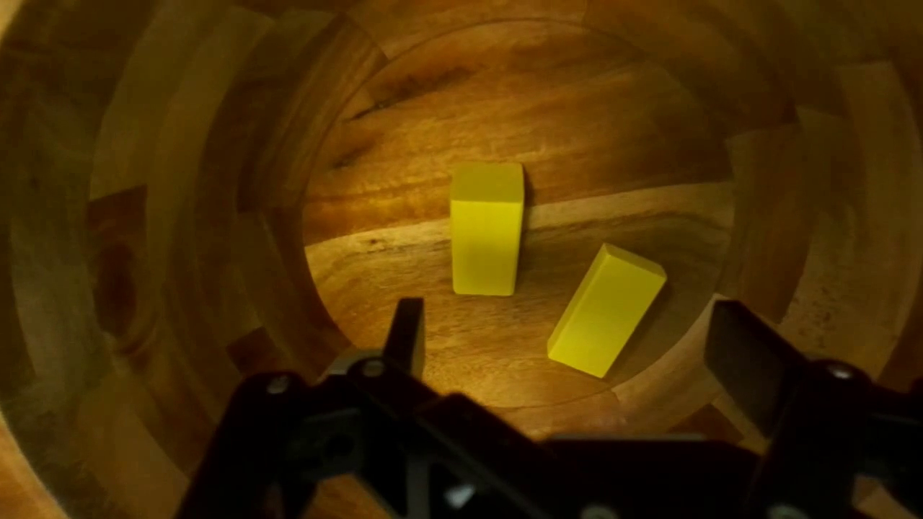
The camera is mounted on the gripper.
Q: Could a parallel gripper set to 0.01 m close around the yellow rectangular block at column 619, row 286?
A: No.
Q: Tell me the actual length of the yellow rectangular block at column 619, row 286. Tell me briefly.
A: Estimated 0.061 m.
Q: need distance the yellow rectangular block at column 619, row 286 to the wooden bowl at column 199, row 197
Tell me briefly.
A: approx 0.171 m
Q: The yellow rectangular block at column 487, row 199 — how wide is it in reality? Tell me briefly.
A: 0.029 m, roughly.
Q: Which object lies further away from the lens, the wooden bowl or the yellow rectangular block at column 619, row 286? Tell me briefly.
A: The yellow rectangular block is farther.
